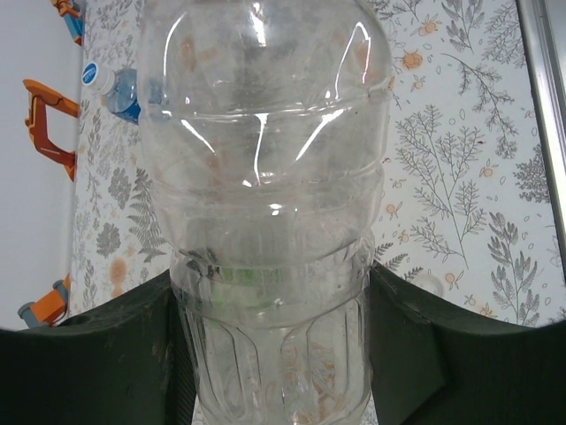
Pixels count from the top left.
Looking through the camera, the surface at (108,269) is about 57 centimeters away.
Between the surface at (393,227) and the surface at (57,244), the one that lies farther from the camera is the surface at (57,244).
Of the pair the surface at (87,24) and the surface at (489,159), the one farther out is the surface at (87,24).
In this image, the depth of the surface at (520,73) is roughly 33 centimeters.
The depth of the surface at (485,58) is 34 centimeters.
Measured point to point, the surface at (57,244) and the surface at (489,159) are 70 centimeters apart.
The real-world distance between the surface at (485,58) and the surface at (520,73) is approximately 4 centimeters.
